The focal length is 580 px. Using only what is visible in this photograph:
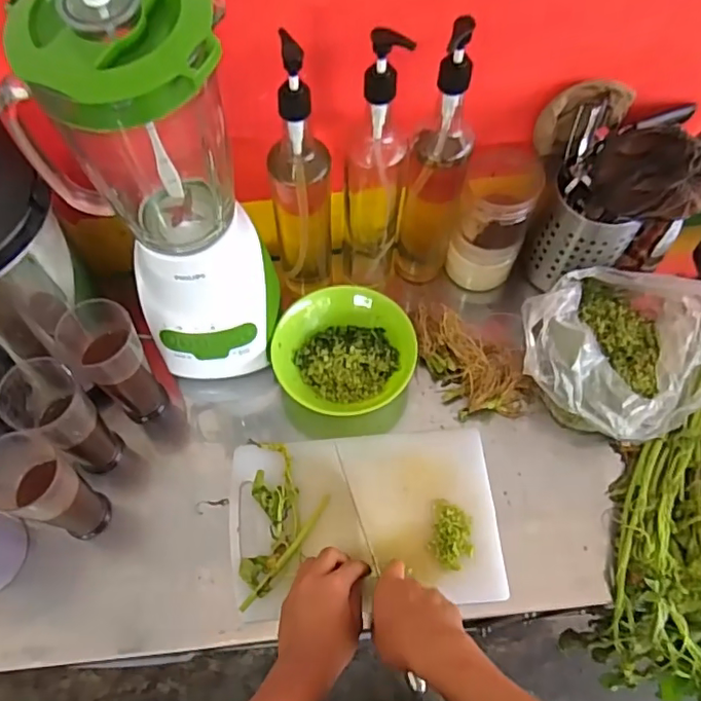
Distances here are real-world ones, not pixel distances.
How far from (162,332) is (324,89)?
31.0 centimetres

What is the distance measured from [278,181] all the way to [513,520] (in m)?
0.46

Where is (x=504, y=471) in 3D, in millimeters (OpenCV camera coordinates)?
(184, 149, 690)

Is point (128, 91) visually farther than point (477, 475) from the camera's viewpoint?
No

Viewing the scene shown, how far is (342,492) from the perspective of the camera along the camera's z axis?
65.9cm

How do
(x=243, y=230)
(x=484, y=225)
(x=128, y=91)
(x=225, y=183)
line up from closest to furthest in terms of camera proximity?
(x=128, y=91) → (x=225, y=183) → (x=243, y=230) → (x=484, y=225)

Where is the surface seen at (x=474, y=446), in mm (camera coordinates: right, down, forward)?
(149, 120, 699)

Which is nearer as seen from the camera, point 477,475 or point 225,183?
point 225,183

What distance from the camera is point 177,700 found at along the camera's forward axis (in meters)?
1.21

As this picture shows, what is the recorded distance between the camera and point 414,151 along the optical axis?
2.182 feet

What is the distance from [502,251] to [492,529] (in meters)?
0.34

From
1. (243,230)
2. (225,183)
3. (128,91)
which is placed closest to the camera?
(128,91)

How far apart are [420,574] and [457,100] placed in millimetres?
486

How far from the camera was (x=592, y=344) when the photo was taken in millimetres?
643

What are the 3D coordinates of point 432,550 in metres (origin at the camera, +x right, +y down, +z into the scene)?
(0.093, 0.227, 0.629)

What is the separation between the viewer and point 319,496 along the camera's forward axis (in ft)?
2.17

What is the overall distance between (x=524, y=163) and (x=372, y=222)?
0.19 meters

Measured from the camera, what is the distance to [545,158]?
73.3cm

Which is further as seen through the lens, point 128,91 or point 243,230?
point 243,230

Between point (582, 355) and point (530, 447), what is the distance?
13.4 cm

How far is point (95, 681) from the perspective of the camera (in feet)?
4.00

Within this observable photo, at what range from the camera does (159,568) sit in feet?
2.11

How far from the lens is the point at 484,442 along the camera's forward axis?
705mm
